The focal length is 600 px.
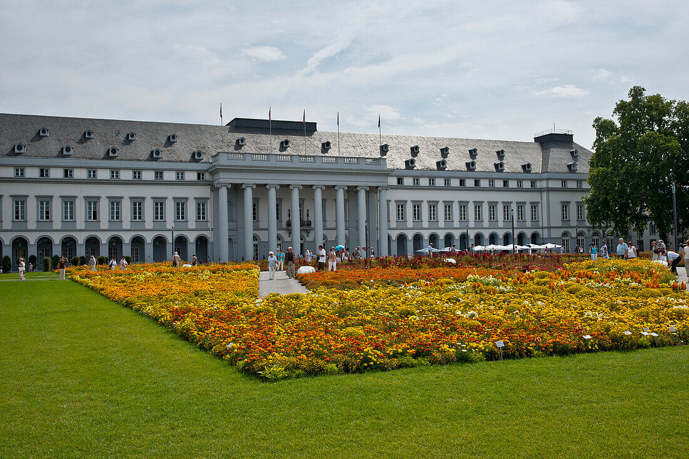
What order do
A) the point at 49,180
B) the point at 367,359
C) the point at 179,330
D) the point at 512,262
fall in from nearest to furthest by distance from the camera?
the point at 367,359, the point at 179,330, the point at 512,262, the point at 49,180

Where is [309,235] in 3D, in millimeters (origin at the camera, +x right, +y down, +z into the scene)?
(-3850, 624, 66500)

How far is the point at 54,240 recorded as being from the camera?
57.3 metres

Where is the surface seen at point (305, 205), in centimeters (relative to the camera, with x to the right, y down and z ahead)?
(-430, -266, 6700)

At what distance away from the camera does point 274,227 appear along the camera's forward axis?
61656mm

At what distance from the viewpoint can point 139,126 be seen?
6378cm

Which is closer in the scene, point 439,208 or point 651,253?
point 651,253

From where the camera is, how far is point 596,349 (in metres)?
11.8

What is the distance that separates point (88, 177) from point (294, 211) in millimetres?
20406

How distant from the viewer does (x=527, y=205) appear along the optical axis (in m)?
76.2

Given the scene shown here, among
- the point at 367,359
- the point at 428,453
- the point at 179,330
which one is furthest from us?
the point at 179,330

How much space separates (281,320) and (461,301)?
5682 mm

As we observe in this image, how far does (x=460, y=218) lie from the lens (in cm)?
7356

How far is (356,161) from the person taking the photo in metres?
65.6

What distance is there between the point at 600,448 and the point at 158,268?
35.7 metres

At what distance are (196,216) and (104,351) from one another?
2025 inches

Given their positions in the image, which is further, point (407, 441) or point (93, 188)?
point (93, 188)

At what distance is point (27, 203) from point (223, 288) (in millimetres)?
41734

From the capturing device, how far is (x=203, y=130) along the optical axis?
66375 millimetres

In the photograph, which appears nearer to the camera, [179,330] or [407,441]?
[407,441]

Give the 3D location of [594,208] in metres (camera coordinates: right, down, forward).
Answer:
(24.68, -2.04, 59.38)

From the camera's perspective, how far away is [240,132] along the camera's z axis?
67500 millimetres

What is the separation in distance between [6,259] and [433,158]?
1865 inches
